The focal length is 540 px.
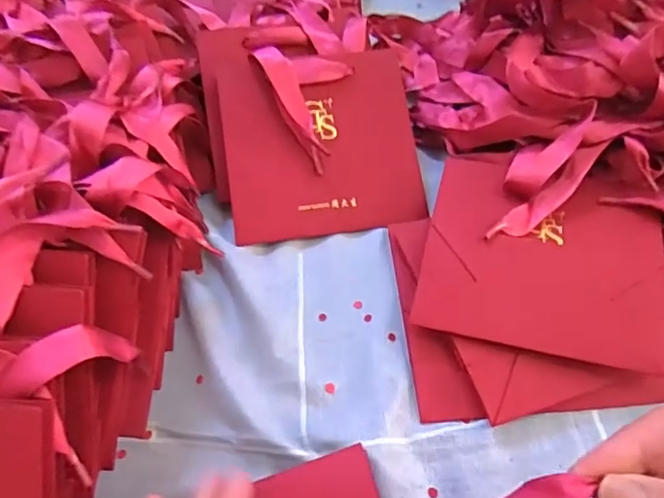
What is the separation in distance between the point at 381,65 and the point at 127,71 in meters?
0.189

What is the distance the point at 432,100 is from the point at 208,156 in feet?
0.612

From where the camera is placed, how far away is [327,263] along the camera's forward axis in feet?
1.230

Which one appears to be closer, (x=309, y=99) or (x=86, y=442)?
(x=86, y=442)

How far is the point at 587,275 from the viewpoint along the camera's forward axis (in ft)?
1.044

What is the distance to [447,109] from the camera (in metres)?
0.436

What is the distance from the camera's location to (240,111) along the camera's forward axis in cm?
40.2

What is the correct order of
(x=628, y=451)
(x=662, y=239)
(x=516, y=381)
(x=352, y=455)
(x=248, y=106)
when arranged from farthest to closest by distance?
(x=248, y=106) > (x=662, y=239) > (x=516, y=381) > (x=352, y=455) > (x=628, y=451)

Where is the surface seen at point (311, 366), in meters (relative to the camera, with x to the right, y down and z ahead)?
(-0.012, 0.070, 0.325)

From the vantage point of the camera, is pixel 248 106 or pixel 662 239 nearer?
pixel 662 239

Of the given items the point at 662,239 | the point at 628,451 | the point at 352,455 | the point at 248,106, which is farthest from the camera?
the point at 248,106

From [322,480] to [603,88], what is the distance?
12.35 inches

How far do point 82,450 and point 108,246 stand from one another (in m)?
0.101

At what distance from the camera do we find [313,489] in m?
0.255

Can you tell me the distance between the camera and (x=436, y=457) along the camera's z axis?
288 mm

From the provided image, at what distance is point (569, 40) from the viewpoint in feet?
1.366

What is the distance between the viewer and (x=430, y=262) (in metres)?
0.335

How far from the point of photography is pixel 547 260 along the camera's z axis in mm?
330

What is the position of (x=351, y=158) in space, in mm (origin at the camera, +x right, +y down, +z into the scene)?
(14, -67, 402)

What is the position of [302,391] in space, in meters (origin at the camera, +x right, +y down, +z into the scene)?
(-0.017, 0.083, 0.315)

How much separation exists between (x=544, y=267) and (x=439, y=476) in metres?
0.135

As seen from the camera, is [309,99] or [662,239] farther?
[309,99]

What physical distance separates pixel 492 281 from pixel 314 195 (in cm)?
14.0
